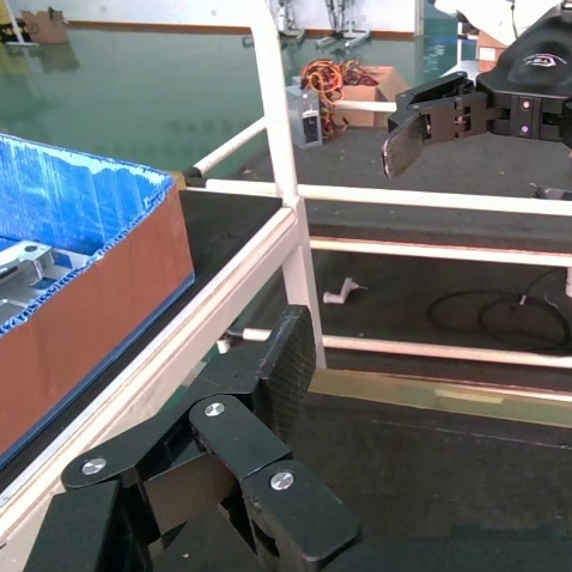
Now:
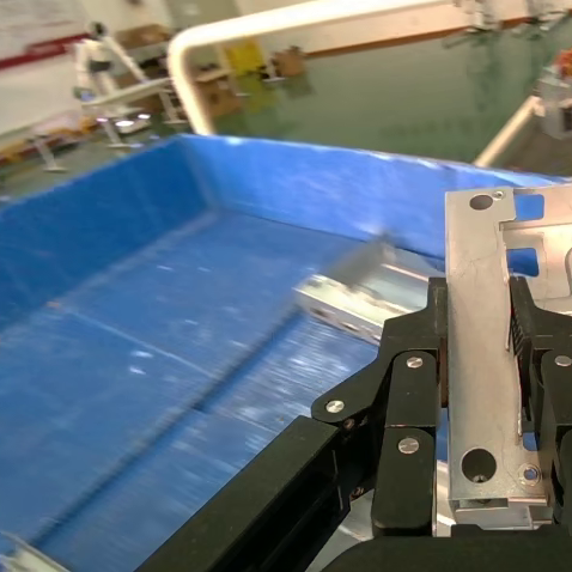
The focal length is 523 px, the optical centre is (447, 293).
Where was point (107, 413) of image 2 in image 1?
out of view
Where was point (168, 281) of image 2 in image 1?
out of view
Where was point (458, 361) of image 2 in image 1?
out of view
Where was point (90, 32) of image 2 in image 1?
out of view
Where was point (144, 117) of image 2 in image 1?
out of view
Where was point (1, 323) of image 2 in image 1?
out of view
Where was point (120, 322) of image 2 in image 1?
out of view
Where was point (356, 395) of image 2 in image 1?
on the gripper
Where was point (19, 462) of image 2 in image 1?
out of view
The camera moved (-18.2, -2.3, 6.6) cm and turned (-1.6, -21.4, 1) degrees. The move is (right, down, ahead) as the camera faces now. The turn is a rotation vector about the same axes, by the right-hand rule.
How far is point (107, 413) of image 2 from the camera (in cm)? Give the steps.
Match in image 1: out of view, so can't triangulate
Depth ≈ 35.5 cm
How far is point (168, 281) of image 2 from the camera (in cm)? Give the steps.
Match in image 1: out of view, so can't triangulate
Depth ≈ 48.3 cm
